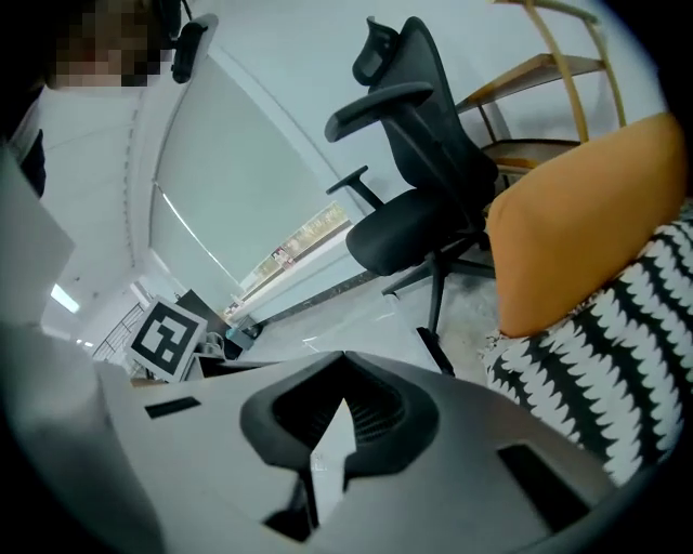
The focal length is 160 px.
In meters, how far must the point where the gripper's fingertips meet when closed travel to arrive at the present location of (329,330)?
1.037

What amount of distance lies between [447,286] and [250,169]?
1523 mm

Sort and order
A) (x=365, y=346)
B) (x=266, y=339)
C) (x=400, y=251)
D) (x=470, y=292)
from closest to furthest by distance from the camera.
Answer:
1. (x=400, y=251)
2. (x=470, y=292)
3. (x=365, y=346)
4. (x=266, y=339)

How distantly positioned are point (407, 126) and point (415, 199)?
0.399 meters

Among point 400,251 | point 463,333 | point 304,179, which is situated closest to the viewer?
point 400,251

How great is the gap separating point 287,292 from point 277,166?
1.055 meters

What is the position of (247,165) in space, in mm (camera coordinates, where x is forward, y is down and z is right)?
(1034, -834, -729)

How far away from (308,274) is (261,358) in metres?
0.981

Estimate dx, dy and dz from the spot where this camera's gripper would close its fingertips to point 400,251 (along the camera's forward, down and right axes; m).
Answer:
(0.279, -0.105, 0.147)

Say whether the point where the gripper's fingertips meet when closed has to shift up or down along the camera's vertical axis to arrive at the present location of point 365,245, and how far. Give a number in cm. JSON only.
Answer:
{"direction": "up", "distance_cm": 14.6}

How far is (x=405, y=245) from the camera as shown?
38.3cm

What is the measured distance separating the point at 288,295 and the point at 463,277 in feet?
4.503

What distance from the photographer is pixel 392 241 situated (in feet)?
1.340

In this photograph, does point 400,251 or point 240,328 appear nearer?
point 400,251

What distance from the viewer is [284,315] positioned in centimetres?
173.0

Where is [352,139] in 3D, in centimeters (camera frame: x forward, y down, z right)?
(72.0, -70.0, 5.3)

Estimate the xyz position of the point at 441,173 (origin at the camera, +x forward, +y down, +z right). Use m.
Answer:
(0.280, -0.205, 0.204)

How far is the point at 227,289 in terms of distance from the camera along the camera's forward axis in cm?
205.8

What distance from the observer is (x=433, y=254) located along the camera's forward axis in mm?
656

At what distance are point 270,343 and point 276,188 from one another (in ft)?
4.727

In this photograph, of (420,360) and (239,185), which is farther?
(239,185)

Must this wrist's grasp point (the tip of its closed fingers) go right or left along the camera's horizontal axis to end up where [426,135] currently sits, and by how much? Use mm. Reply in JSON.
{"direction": "right", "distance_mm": 167}

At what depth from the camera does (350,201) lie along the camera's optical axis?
0.920 metres

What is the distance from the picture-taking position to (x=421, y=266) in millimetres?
729

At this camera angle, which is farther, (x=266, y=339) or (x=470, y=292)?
(x=266, y=339)

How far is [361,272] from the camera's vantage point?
3.852 feet

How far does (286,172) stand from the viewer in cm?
103.4
